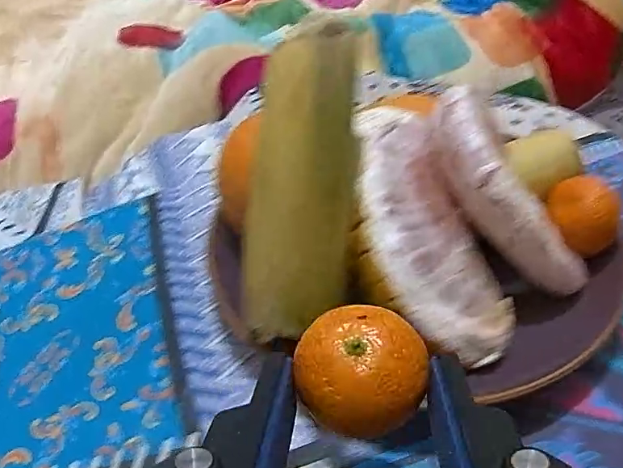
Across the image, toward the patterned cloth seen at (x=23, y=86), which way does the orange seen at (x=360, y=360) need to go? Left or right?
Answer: Left.
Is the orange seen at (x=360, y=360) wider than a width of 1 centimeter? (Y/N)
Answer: Y.
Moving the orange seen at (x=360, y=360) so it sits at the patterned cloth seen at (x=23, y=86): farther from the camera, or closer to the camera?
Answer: Farther.
